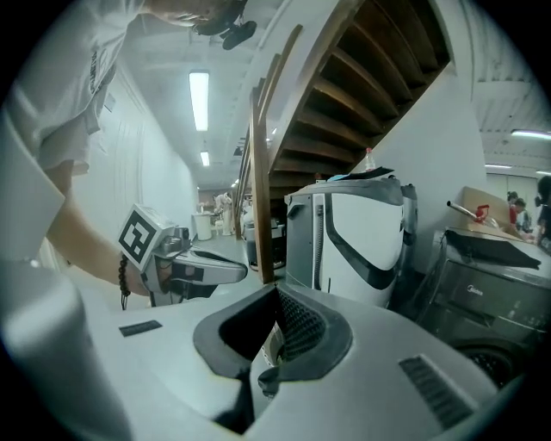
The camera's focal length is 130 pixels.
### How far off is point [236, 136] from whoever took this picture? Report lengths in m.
2.579 m.

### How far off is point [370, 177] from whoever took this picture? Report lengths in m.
0.538 m.

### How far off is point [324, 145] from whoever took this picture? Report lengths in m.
1.264 m.

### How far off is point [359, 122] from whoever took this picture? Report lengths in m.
1.023 m.

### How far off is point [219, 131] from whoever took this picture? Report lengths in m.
2.256 m.

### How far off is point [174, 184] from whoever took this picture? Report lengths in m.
2.112 m.

